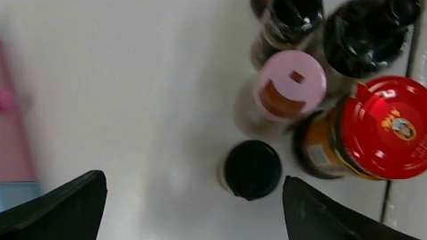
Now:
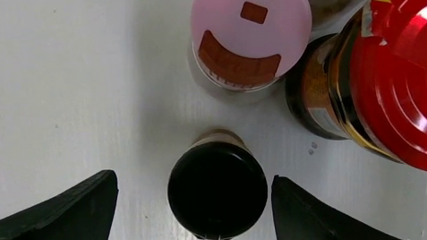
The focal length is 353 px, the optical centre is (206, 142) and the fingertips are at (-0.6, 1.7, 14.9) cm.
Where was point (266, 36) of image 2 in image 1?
[300, 90]
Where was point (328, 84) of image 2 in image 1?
[327, 128]
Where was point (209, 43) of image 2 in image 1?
[269, 85]
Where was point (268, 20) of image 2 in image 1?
[303, 82]
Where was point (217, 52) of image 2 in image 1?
[272, 91]
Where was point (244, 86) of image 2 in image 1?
[278, 117]
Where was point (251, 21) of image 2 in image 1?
[294, 81]
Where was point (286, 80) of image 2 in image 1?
[295, 132]
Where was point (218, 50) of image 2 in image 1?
[273, 91]
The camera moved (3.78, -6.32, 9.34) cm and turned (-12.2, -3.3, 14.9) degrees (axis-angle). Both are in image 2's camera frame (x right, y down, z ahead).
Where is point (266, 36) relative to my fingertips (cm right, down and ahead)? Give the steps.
In image 1: (300, 90)
Lens distortion: small
With the camera's turn undone = (300, 90) rotated by (12.2, 3.3, -14.9) degrees = (301, -19)
Disparity in y = -19 - 36 = -55 px
Pixels from centre = -19 - 142 = -161 px
Depth = (focal length * move down - pixels from centre * move ahead) / disparity = (353 * (-6.32) - (-161) * 9.34) / (-55) = (-2230.96 - (-1503.74)) / (-55) = -727.22 / (-55) = 13.2 cm
Right of the camera = (x - centre x) * depth / focal length = (266 - 206) * 13.2 / 353 = 2.2 cm
Down from the camera = (y - centre y) * depth / focal length = (36 - 142) * 13.2 / 353 = -4.0 cm
Offset = (right, down, depth) - fingertips = (2.2, -4.0, 13.2) - (-0.6, 1.7, 14.9) = (2.8, -5.7, -1.7) cm
Between the fingers? no
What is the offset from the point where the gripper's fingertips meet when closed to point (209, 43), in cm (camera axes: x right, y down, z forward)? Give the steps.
In image 1: (269, 85)
Lens distortion: small
With the camera's turn undone = (269, 85) rotated by (12.2, 3.3, -14.9) degrees = (266, -15)
Disparity in y = -15 - 43 = -58 px
Pixels from centre = -15 - 142 = -157 px
Depth = (focal length * move down - pixels from centre * move ahead) / disparity = (353 * (-6.32) - (-157) * 9.34) / (-58) = (-2230.96 - (-1466.38)) / (-58) = -764.58 / (-58) = 13.2 cm
Right of the camera = (x - centre x) * depth / focal length = (209 - 206) * 13.2 / 353 = 0.1 cm
Down from the camera = (y - centre y) * depth / focal length = (43 - 142) * 13.2 / 353 = -3.7 cm
Offset = (right, down, depth) - fingertips = (0.1, -3.7, 13.2) - (-0.6, 1.7, 14.9) = (0.7, -5.4, -1.7) cm
Between the fingers? no
